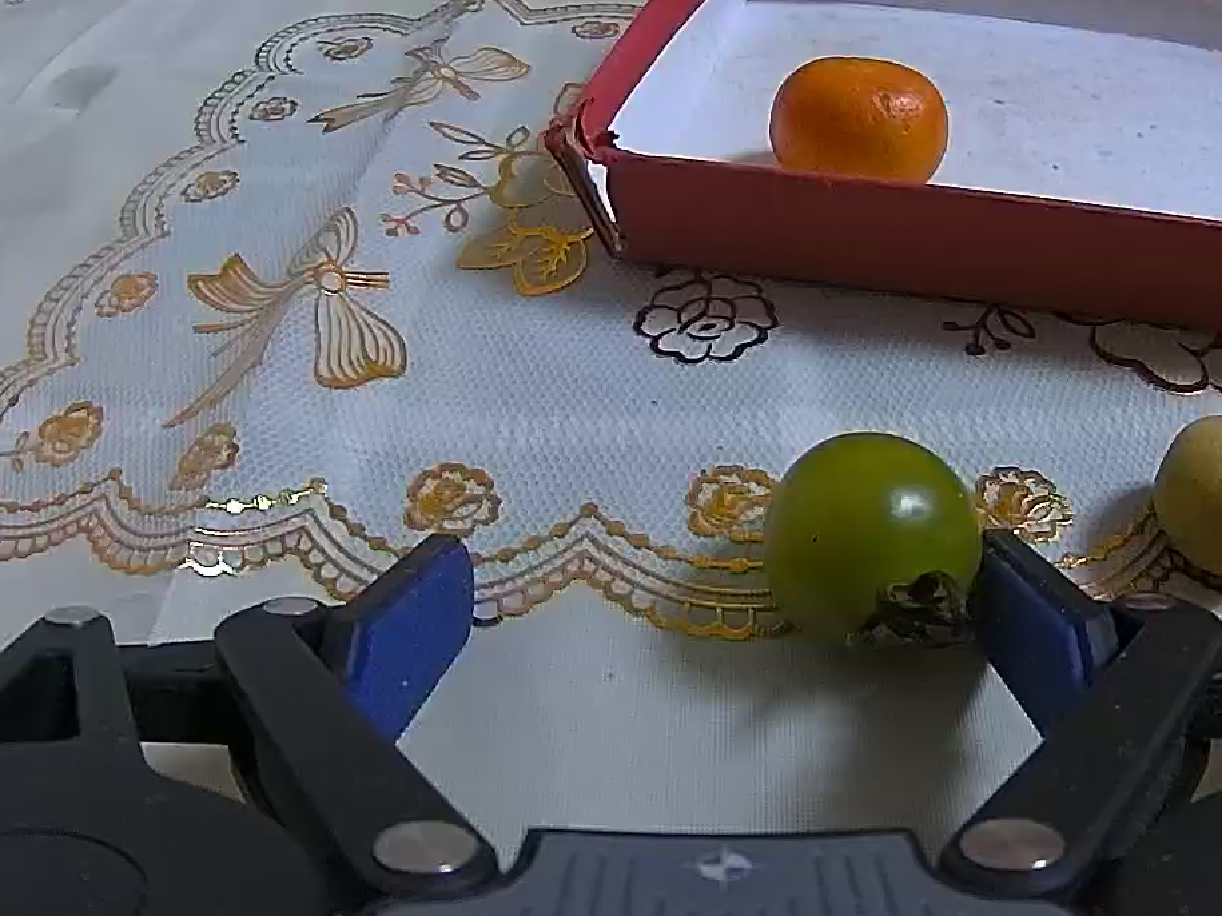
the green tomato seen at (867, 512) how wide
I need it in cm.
3.0 cm.
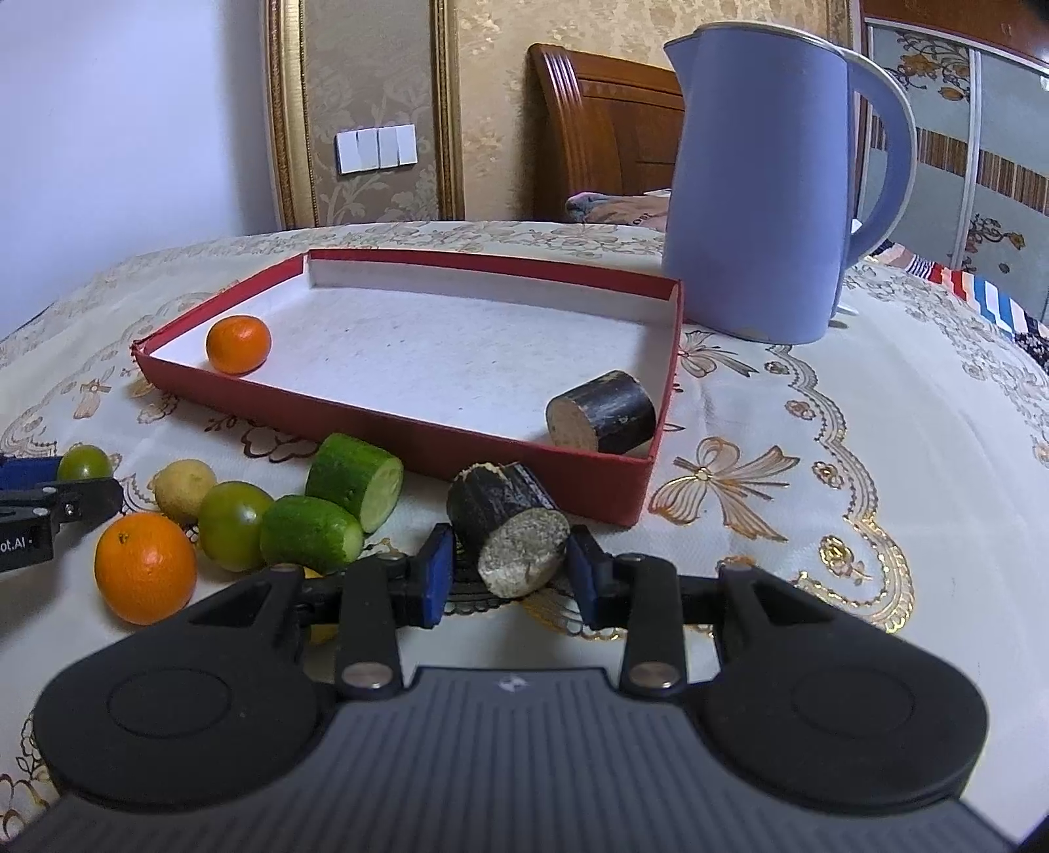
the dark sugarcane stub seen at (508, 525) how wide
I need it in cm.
2.9 cm.
